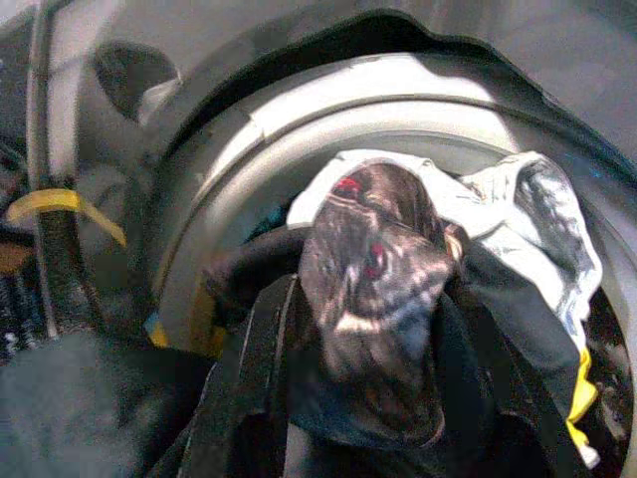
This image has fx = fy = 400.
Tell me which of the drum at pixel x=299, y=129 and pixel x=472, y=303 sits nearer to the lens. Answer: pixel x=472, y=303
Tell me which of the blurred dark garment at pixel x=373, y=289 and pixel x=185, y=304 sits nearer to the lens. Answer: the blurred dark garment at pixel x=373, y=289
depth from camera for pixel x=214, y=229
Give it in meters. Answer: 0.357 meters
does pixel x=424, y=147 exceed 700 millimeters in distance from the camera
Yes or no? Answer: no
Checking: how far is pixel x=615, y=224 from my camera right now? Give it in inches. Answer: 10.5 inches
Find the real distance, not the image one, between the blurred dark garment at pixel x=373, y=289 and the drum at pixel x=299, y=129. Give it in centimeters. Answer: 27.9 centimeters
